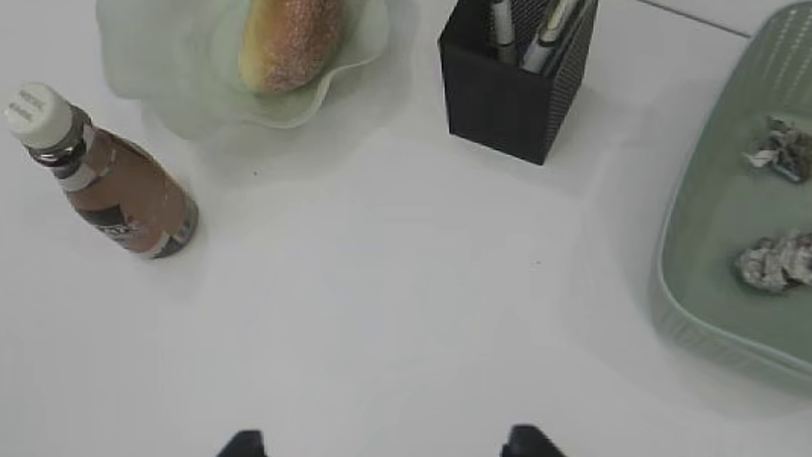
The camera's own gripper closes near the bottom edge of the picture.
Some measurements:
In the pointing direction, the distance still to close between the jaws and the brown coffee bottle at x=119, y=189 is 341 millimetres.
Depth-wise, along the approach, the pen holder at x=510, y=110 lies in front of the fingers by 364 millimetres.
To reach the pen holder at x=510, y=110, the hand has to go right.
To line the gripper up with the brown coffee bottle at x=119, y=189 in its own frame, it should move 151 millimetres to the left and 57 millimetres down.
